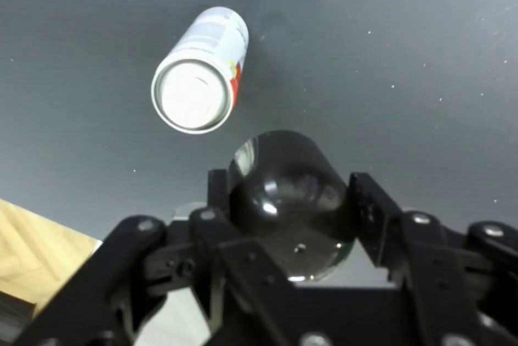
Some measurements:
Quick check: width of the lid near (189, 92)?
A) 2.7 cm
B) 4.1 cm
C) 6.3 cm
B)
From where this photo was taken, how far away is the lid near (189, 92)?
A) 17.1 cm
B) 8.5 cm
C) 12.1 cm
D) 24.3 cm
D)
